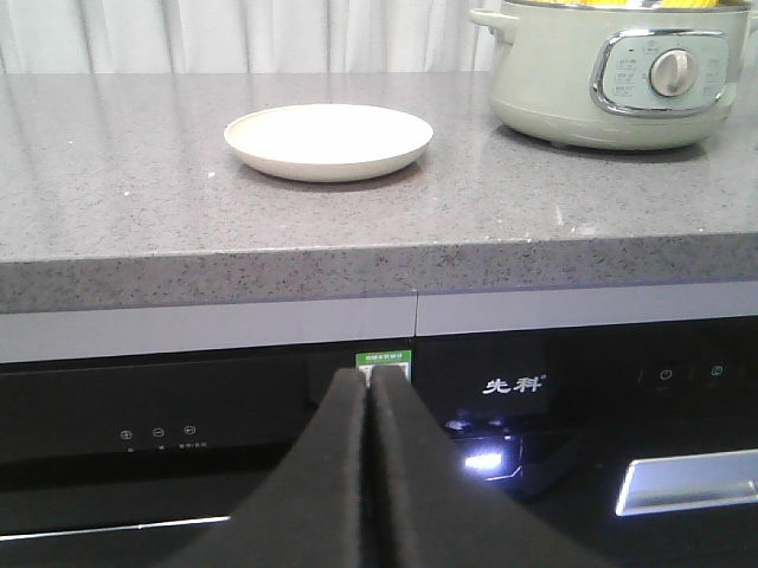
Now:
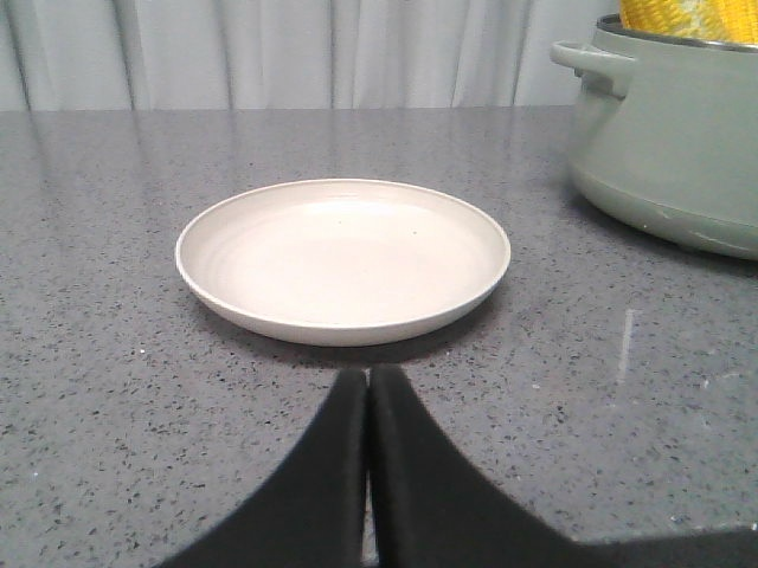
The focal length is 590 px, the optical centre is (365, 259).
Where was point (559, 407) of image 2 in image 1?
[445, 205]
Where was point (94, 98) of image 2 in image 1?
[143, 64]
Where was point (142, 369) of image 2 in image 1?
[210, 191]
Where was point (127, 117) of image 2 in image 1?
[170, 77]
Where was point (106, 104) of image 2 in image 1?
[152, 69]
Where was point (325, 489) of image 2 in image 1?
on the gripper
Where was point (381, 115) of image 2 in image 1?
[367, 77]
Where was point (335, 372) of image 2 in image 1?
[321, 193]
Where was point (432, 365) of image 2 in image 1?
[378, 191]
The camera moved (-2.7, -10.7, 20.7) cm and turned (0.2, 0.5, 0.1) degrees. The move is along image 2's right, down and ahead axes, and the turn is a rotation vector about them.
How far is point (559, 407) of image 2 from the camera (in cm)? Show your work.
Match in image 1: (445, 205)
Lens distortion: small
Without the rotation = (445, 205) rotated by (-0.2, -0.5, -0.1) degrees = (440, 207)
Parallax in y = 207 - 407 = -200 px
Pixels from centre = 207 - 259 = -52 px
Depth = (focal length * move down - pixels from centre * move ahead) / parallax = (590 * (-10.7) - (-52) * 20.7) / (-200) = (-6313 - (-1076.4)) / (-200) = -5236.6 / (-200) = 26.2 cm
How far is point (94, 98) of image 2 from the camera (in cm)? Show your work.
Match in image 1: (143, 64)
Lens distortion: small
Without the rotation = (143, 64) rotated by (-0.2, -0.5, -0.1) degrees = (137, 66)
Parallax in x = 137 - 94 = 43 px
Pixels from centre = 137 - 365 = -228 px
Depth = (focal length * move right - pixels from centre * move ahead) / parallax = (590 * (-2.7) - (-228) * 20.7) / 43 = (-1593 - (-4719.6)) / 43 = 3126.6 / 43 = 72.7 cm
